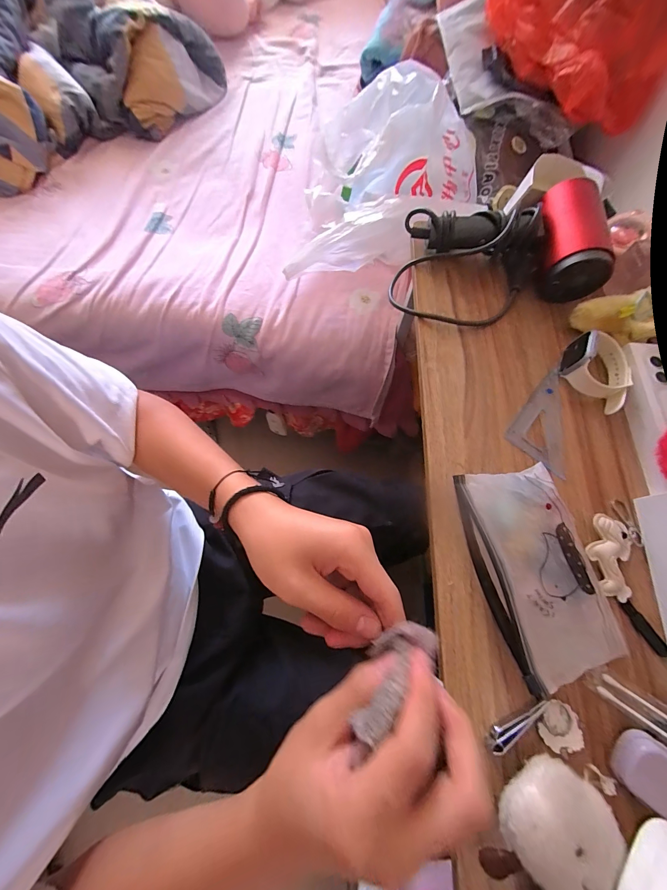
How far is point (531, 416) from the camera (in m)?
0.347
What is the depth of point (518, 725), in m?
0.239
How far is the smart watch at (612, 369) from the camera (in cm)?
34.9
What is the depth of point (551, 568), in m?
0.263
